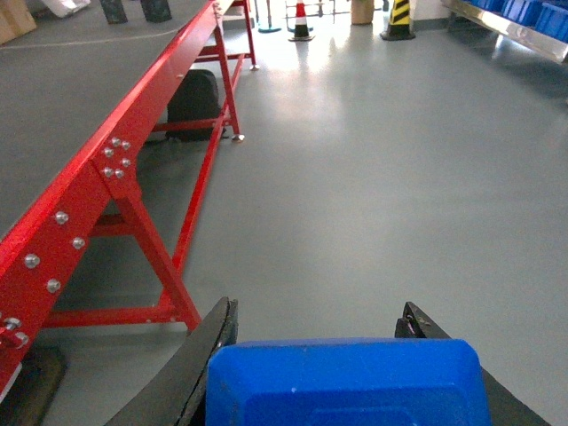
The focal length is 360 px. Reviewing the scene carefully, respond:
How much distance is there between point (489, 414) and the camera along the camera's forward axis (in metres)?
0.061

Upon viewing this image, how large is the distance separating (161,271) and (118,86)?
49.4 cm

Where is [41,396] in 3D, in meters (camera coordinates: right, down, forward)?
(-0.755, 0.528, 1.082)

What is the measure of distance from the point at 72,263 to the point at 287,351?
0.611 meters

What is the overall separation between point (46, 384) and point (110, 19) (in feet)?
4.603

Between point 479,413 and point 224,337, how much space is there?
5.2cm

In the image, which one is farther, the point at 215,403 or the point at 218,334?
the point at 218,334

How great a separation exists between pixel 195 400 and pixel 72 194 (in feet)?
2.069

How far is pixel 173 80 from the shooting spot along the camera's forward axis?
1.120 metres

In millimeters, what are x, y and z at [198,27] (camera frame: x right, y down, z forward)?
(-381, -806, 1466)

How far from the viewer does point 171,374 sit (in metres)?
0.069

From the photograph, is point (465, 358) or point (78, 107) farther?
point (78, 107)

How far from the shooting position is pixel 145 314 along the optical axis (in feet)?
3.869

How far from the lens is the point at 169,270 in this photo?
98.5 cm

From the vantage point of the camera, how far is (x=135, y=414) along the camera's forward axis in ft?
0.195

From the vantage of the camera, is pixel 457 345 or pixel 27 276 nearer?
pixel 457 345

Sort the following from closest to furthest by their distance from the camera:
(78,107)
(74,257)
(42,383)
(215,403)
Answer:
(215,403) < (74,257) < (78,107) < (42,383)

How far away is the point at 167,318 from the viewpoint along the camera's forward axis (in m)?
1.170

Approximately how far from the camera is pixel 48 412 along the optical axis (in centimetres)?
108.6

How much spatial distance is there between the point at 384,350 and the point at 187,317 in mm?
1191

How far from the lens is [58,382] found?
3.764 feet

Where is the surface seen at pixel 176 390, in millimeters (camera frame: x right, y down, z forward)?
(-21, 31, 64)

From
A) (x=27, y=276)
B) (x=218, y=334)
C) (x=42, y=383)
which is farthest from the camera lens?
(x=42, y=383)
